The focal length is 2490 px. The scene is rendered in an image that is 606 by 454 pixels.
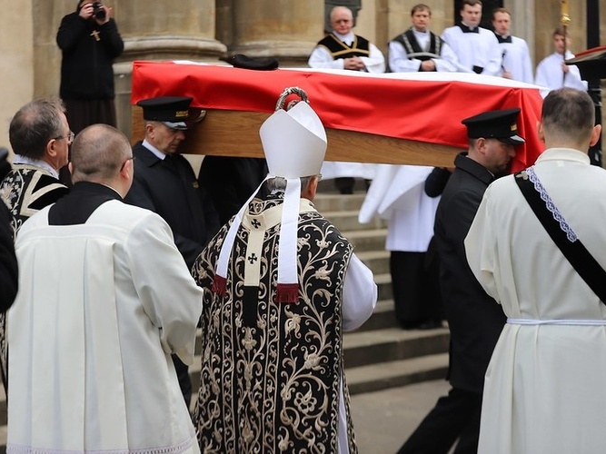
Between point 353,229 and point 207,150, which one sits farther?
point 353,229

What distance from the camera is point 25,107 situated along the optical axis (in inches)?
415

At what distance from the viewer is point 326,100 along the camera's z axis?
39.0ft

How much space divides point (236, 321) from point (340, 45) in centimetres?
1133

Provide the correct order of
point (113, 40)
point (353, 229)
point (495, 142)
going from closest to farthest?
1. point (495, 142)
2. point (113, 40)
3. point (353, 229)

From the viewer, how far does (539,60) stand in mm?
29708

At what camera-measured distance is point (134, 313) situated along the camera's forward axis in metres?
8.62

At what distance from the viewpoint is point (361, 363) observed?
678 inches

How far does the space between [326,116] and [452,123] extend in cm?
61

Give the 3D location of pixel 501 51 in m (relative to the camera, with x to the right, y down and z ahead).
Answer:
(1.81, -1.61, 22.79)

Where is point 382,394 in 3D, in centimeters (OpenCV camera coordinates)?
(53, 112, 1658)

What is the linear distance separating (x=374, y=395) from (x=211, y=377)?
6957 millimetres

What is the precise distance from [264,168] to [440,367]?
4.19 m

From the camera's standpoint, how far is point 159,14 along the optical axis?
19686 mm

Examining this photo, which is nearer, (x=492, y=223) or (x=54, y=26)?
(x=492, y=223)

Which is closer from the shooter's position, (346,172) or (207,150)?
(207,150)

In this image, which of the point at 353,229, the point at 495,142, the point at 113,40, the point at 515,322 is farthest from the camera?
the point at 353,229

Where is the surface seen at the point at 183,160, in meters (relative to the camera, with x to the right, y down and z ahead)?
(-0.61, -0.34, 12.61)

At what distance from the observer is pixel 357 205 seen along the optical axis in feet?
70.4

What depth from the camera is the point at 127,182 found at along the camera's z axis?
9091mm

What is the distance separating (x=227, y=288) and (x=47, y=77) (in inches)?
413

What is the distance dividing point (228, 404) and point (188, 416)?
1.76ft

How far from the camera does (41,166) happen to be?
10481 mm
